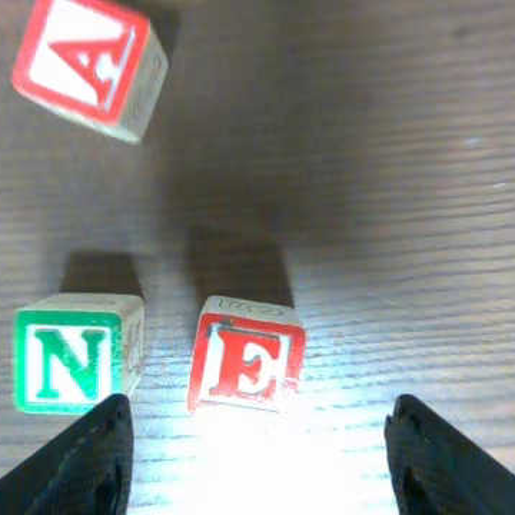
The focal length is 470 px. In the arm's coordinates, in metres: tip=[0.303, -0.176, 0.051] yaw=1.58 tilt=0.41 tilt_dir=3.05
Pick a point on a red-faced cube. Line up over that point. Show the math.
Red-faced cube: pixel (248, 355)
Where the gripper would land: (248, 373)
Error right in the picture ~ 0.000 m
Error up in the picture ~ 0.005 m
Picture right, in the arm's axes = (cos(yaw), sin(yaw)) = (cos(1.58), sin(1.58)) = (-0.009, 1.000)
Picture up, in the arm's axes = (-sin(yaw), cos(yaw)) = (-1.000, -0.009)
Move = error right * picture right + error up * picture up = 0.000 * (-0.009, 1.000) + 0.005 * (-1.000, -0.009) = (-0.005, 0.000) m
Target = tip + move = (0.303, -0.176) + (-0.005, 0.000) = (0.298, -0.176) m
Distance to move = sqrt((-0.005)**2 + 0.000**2) = 0.005 m
Lined up before the move (within 0.02 m)? 0.005 < 0.02, so yes
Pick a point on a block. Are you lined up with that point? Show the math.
Block: pixel (79, 329)
Where the gripper would land: (248, 373)
Error right in the picture ~ -0.046 m
Error up in the picture ~ 0.011 m
Picture right, in the arm's axes = (cos(yaw), sin(yaw)) = (cos(1.58), sin(1.58)) = (-0.009, 1.000)
Picture up, in the arm's axes = (-sin(yaw), cos(yaw)) = (-1.000, -0.009)
Move = error right * picture right + error up * picture up = -0.046 * (-0.009, 1.000) + 0.011 * (-1.000, -0.009) = (-0.011, -0.046) m
Target = tip + move = (0.303, -0.176) + (-0.011, -0.046) = (0.292, -0.222) m
Distance to move = sqrt((-0.011)**2 + (-0.046)**2) = 0.047 m
Lined up (within 0.02 m)? 0.047 >= 0.02, so no
